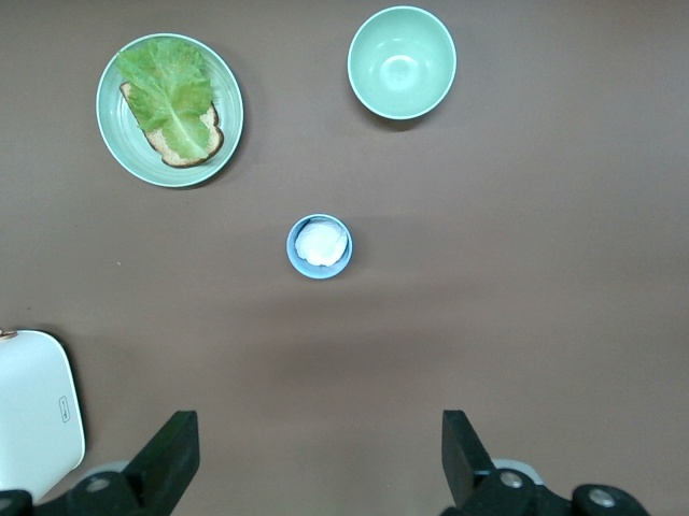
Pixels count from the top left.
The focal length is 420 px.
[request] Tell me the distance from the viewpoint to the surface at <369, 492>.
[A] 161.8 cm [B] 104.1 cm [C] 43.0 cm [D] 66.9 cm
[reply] [D] 66.9 cm
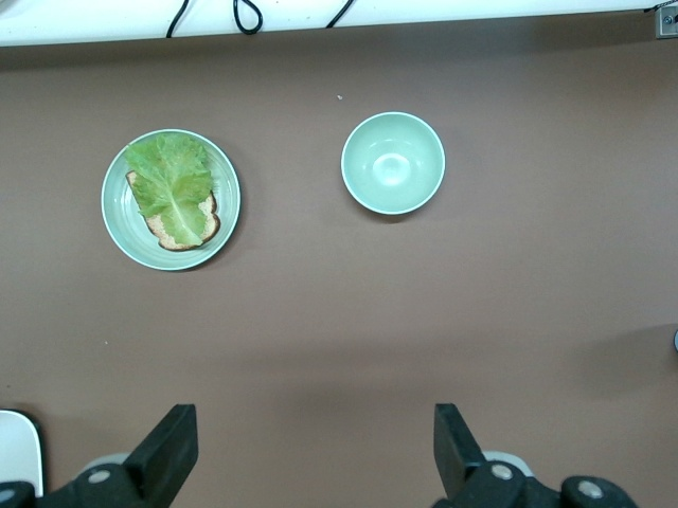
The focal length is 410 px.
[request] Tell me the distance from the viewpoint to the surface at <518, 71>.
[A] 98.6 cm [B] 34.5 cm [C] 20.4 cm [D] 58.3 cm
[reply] [D] 58.3 cm
